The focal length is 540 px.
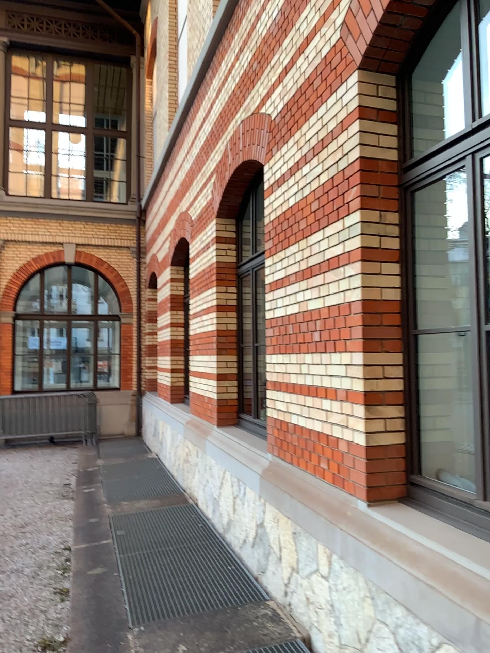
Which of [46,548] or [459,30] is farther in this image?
[46,548]

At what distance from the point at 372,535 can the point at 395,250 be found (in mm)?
1484

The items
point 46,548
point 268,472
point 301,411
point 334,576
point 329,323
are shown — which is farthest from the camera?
point 46,548

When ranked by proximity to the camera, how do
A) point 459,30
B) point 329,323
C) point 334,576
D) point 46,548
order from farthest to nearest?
point 46,548
point 329,323
point 334,576
point 459,30

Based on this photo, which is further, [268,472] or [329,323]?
[268,472]

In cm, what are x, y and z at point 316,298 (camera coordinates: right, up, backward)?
(46, 13, -345)

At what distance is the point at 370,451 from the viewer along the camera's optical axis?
2848 mm

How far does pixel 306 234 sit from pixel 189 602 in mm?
2633

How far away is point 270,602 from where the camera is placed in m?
3.69

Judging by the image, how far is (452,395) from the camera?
3.08m

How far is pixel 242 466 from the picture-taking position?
15.2ft

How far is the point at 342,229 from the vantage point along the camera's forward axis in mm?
3127

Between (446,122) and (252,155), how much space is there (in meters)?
2.37

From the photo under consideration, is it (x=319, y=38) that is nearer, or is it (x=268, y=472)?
(x=319, y=38)

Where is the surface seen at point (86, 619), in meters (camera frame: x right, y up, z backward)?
(-1.03, -1.98, -3.56)

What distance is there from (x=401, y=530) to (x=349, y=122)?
2.17 meters

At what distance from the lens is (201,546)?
4707 millimetres

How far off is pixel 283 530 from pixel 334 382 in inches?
46.4

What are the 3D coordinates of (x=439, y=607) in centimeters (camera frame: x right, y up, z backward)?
(75, -111, -208)

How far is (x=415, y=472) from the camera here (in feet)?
9.75

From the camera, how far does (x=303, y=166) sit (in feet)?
12.0

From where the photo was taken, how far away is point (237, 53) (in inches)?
196

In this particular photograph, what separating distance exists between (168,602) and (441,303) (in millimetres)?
2695
